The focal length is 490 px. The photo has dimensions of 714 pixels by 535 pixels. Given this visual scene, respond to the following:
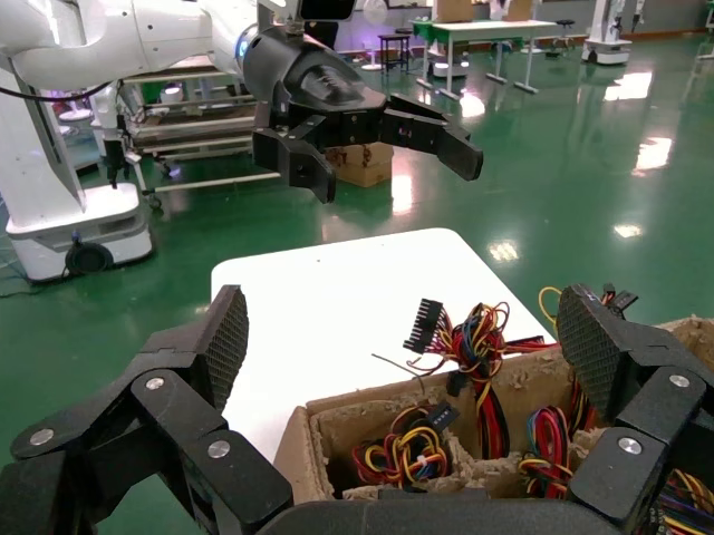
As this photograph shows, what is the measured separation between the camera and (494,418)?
41.1 cm

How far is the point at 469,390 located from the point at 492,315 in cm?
6.6

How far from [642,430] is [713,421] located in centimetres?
2.2

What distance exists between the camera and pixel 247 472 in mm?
76

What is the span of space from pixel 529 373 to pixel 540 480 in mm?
106

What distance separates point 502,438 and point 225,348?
35.0cm

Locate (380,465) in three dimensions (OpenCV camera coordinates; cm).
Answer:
(1.8, 14.5, 35.4)

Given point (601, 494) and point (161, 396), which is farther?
point (161, 396)

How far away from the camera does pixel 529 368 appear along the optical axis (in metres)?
0.423

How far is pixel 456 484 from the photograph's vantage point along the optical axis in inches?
13.18

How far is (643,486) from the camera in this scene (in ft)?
0.225

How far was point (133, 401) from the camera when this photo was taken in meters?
0.100

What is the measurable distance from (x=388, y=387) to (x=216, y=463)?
1.063 feet

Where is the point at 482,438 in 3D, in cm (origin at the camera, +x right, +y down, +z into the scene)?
(10.9, 14.9, 41.8)

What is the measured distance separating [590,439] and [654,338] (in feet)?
0.965

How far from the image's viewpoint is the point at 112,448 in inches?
3.59

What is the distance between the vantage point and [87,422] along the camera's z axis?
9.1cm

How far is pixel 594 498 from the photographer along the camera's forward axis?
67 mm

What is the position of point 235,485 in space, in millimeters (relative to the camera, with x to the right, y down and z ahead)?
(-18, 33, 74)
